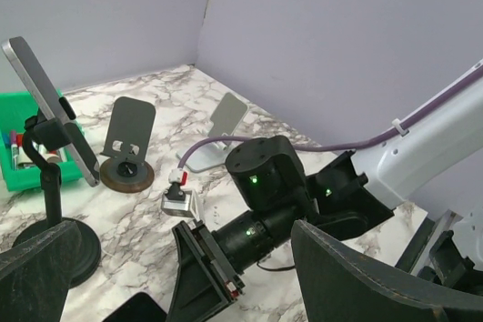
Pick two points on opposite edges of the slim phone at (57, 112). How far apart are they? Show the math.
True span ≈ 14.5 cm
Edges: (10, 39), (99, 176)
Span in pixels = √((99 − 10)² + (176 − 39)²) = 163 px
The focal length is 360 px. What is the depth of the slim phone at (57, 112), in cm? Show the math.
Depth = focal length × true span ÷ span in pixels = 360 × 14.5 ÷ 163 = 32.0 cm
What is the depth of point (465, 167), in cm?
69.0
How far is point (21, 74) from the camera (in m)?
0.286
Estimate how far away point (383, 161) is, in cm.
34.1
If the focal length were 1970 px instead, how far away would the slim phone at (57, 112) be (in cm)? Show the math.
Depth = focal length × true span ÷ span in pixels = 1970 × 14.5 ÷ 163 = 175.2 cm
